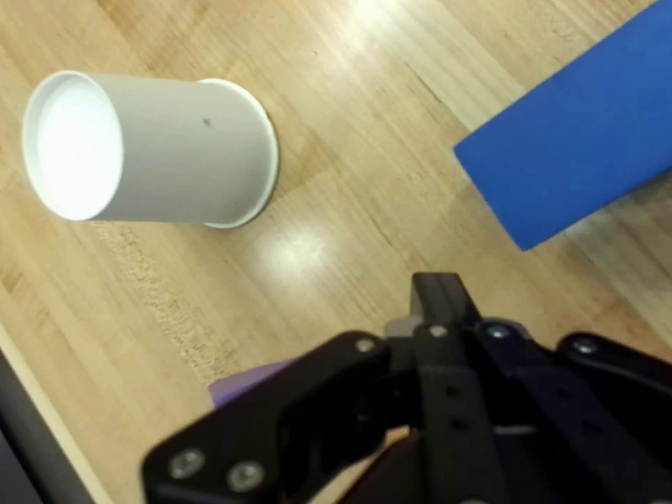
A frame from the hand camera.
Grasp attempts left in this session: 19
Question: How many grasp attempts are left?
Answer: 19 grasp attempts

Question: What depth does the camera see the spot at (239, 162) at, in centimetres?
Answer: 24.4 cm

Question: is the spot at (114, 281) nearer to camera compared to the table seen at (325, 301)
Write 1 for yes and 0 for no.
Answer: 0

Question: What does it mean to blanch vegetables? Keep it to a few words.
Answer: Boil briefly, then chill in ice water

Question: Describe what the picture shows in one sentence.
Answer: A black gripper reaches over a light wooden surface with a white cup-like object on its side, a blue block and a partly hidden purple item.

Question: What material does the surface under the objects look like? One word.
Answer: Wood

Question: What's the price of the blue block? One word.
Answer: Unknown

